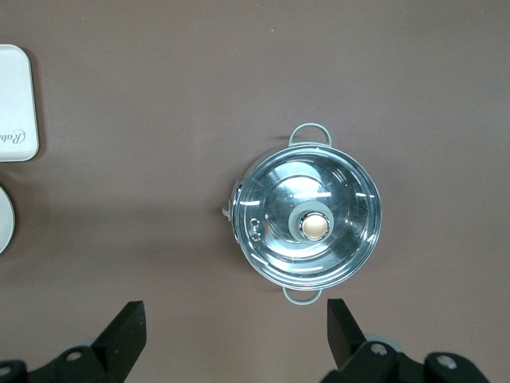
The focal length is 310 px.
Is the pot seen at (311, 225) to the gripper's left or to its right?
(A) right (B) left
(A) right
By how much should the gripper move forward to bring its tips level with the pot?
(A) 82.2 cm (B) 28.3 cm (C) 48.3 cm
(B) 28.3 cm
